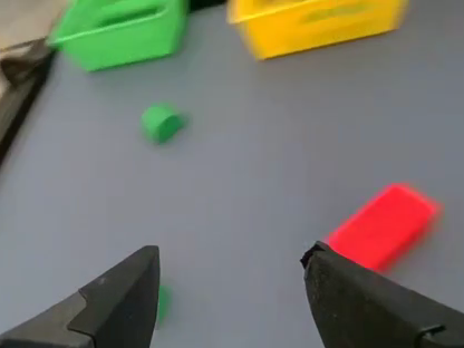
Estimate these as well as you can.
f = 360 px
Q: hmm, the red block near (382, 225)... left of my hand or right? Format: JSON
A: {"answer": "right"}
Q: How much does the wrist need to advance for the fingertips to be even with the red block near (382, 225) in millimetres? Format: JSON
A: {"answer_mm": 94}
